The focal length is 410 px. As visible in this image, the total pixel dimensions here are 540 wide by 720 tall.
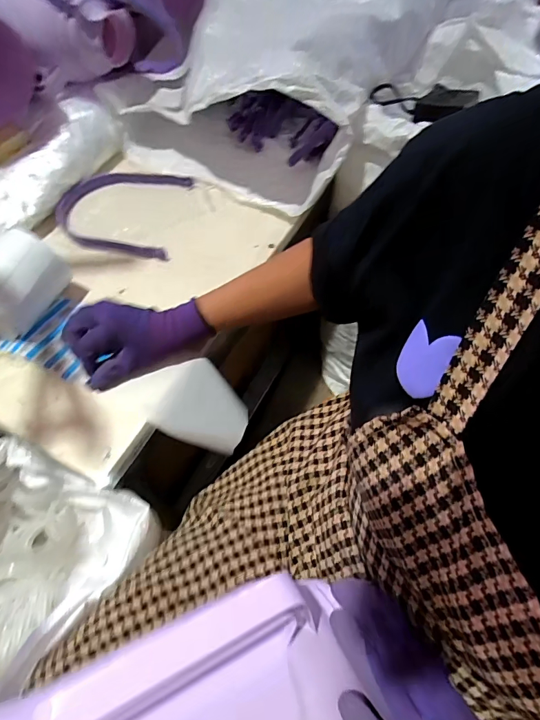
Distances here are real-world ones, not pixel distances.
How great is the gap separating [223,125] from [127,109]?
7.59 inches

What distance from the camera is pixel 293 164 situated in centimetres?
77.3

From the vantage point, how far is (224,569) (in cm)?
41.4

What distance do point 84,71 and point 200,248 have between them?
390 mm

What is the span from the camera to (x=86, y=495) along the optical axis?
0.495 m

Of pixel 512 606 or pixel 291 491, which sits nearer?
pixel 512 606

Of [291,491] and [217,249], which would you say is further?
[217,249]

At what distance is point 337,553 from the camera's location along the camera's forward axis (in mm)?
383

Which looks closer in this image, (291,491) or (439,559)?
(439,559)

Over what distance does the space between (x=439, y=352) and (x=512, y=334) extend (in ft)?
0.127

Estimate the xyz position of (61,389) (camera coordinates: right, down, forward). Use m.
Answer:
(-0.259, 0.037, 0.513)

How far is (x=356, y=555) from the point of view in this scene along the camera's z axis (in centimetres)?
36.3

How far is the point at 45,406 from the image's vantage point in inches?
19.95

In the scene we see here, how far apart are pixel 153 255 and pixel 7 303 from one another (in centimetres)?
21.7

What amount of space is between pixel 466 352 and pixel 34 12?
0.842 meters

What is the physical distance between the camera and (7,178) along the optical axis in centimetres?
61.9

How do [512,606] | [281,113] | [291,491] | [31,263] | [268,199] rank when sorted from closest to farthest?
[512,606], [291,491], [31,263], [268,199], [281,113]

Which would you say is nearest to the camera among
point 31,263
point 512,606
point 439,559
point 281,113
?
point 512,606

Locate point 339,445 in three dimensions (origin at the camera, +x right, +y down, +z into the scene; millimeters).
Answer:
(75, 91, 440)

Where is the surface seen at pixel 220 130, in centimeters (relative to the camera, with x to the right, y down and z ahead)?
(-10.1, -47.0, 84.4)

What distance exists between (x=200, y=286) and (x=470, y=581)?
0.545m

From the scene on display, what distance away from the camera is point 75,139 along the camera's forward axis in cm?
69.1

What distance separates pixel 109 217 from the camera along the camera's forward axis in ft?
2.350
